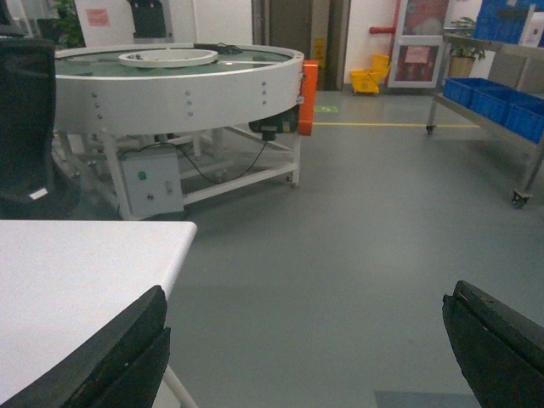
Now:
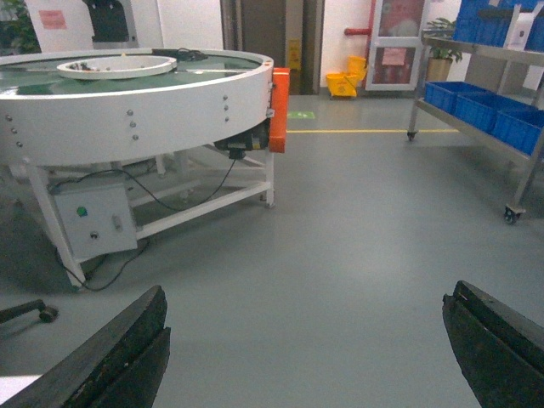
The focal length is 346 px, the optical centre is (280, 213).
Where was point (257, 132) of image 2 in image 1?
[287, 116]
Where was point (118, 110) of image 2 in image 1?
[179, 90]
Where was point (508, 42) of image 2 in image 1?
[523, 39]
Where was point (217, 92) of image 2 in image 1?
[257, 78]
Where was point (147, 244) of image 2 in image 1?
[188, 212]
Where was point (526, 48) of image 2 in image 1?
[539, 45]
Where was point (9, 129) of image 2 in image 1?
[94, 104]
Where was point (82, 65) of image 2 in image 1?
[137, 56]
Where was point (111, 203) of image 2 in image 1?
[166, 170]
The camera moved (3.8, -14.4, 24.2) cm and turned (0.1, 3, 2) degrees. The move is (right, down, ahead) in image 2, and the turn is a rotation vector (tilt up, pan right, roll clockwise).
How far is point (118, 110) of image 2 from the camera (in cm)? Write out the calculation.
Match in image 1: (179, 90)
Lens distortion: small
Without the rotation = (179, 90) rotated by (-0.1, -3, -2) degrees = (155, 93)
Parallax in x = 155 - 118 = 37 px
Pixels from centre = 155 - 280 = -125 px
Depth = (focal length · move right - pixels from centre · move ahead) / parallax = (346 · 3.8 - (-125) · 24.2) / 37 = (1314.8 - (-3025)) / 37 = 4339.8 / 37 = 117.3 cm
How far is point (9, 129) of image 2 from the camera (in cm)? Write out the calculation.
Match in image 1: (94, 104)
Lens distortion: small
Without the rotation = (94, 104) rotated by (-0.1, -3, -2) degrees = (66, 108)
Parallax in x = 66 - 9 = 57 px
Pixels from centre = 66 - 280 = -214 px
Depth = (focal length · move right - pixels from centre · move ahead) / parallax = (346 · 3.8 - (-214) · 24.2) / 57 = (1314.8 - (-5178.8)) / 57 = 6493.6 / 57 = 113.9 cm
